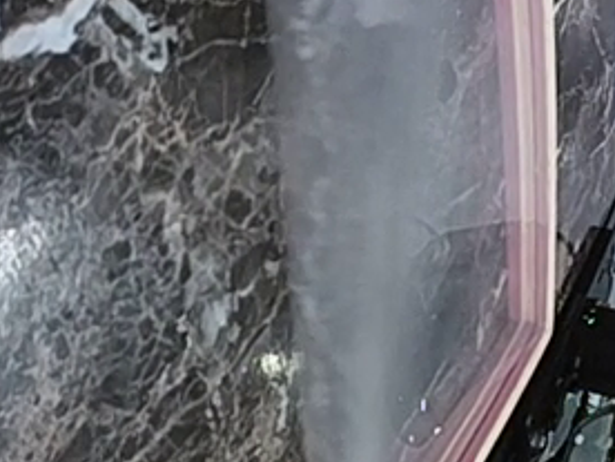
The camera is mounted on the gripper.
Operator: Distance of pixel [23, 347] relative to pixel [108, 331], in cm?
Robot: Looks like 2 centimetres.
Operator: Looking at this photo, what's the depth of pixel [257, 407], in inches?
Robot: 8 inches or so.
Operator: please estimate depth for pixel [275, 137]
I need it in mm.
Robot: Roughly 192 millimetres from the viewpoint.
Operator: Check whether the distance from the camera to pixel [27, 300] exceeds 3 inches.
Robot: yes
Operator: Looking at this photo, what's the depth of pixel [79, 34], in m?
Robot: Depth: 0.13 metres.
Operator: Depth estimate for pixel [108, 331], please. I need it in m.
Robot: Close to 0.16 metres.
